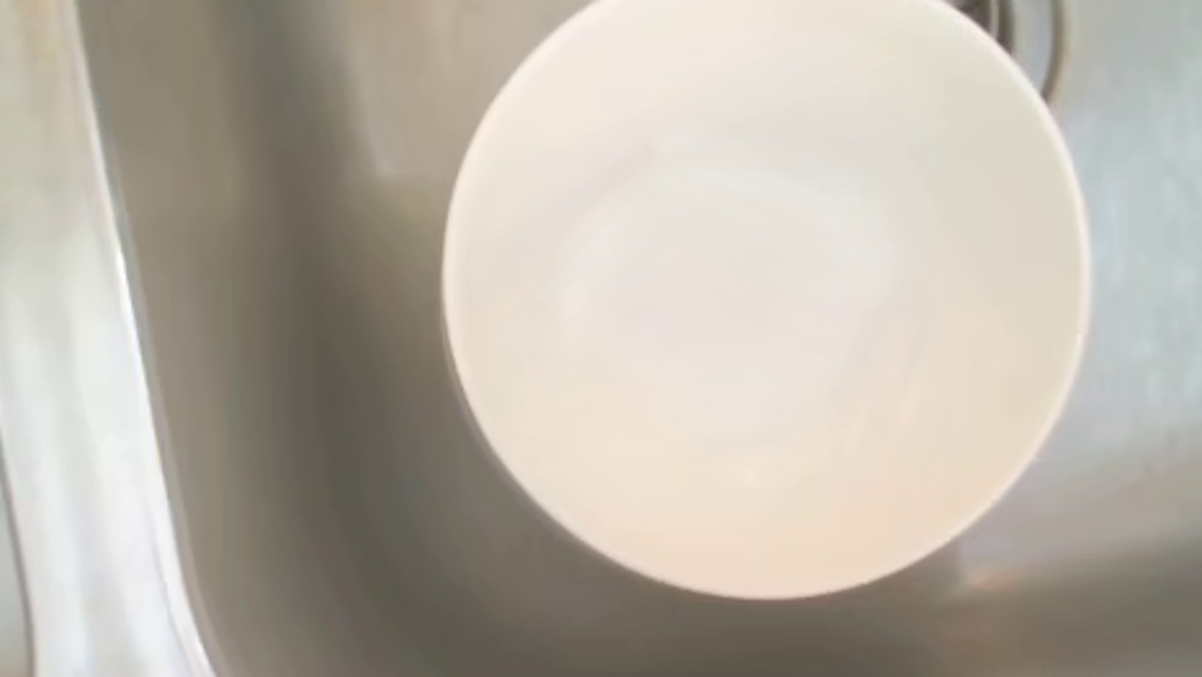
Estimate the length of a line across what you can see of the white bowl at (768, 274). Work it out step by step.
True size ~ 15.1 cm
Edge pixels: (443, 275), (1090, 275)
Size in the image = 1090 - 443 = 647 px
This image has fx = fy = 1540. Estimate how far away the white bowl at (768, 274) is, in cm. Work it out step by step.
Distance = focal length * true size / size in the image = 1540 * 15.1 / 647 = 35.9 cm
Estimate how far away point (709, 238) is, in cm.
38.7
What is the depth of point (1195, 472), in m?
0.465
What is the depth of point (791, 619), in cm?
46.6
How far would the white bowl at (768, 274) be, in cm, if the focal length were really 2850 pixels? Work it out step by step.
Distance = focal length * true size / size in the image = 2850 * 15.1 / 647 = 66.5 cm
